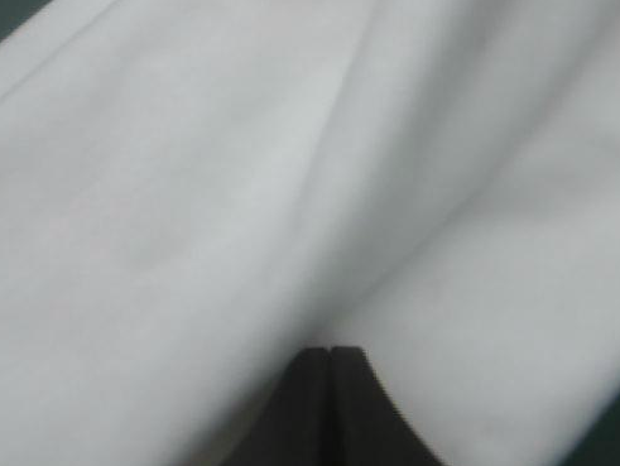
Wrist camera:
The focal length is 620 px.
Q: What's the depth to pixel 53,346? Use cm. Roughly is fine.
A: 13
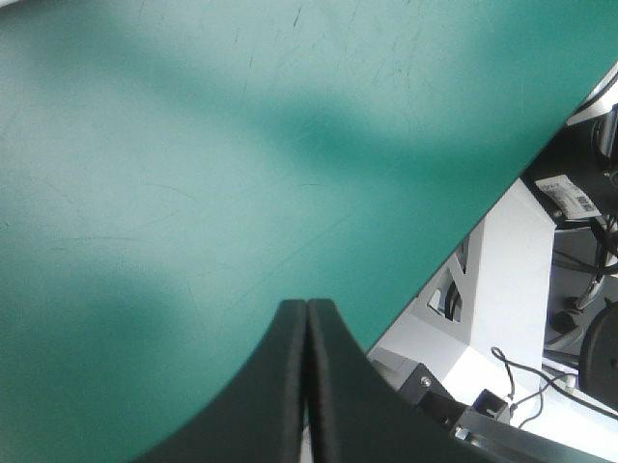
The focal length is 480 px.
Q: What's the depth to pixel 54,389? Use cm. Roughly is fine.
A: 29
